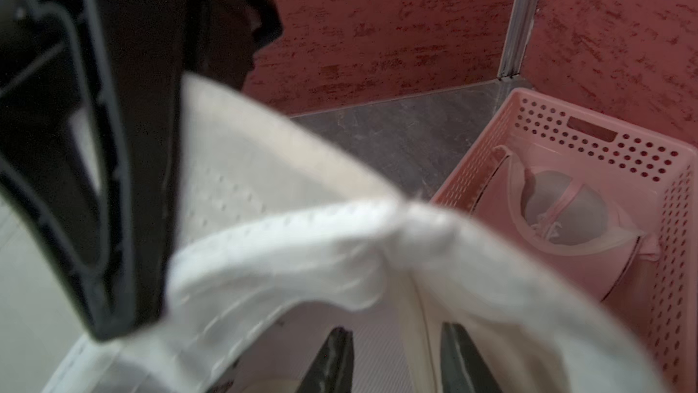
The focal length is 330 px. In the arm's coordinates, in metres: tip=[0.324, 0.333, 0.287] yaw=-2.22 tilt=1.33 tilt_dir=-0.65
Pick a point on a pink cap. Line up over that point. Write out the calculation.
Pink cap: at (563, 225)
Where the gripper would land: (395, 345)
Gap right in the image ≈ 0.226 m
Gap up in the image ≈ 0.240 m
Image right, in the arm's axes = (cos(yaw), sin(yaw)) = (cos(-2.22), sin(-2.22)) = (-0.605, -0.797)
Image up, in the arm's axes = (-sin(yaw), cos(yaw)) = (0.797, -0.605)
Move = gap right × image right + gap up × image up = 0.226 × (-0.605, -0.797) + 0.240 × (0.797, -0.605) = (0.055, -0.325) m
New position = tip + move = (0.324, 0.333) + (0.055, -0.325) = (0.379, 0.008) m
Length of the move = √(0.055² + (-0.325)²) = 0.330 m
Already lined up (within 0.02 m)? 0.330 ≥ 0.02, so no
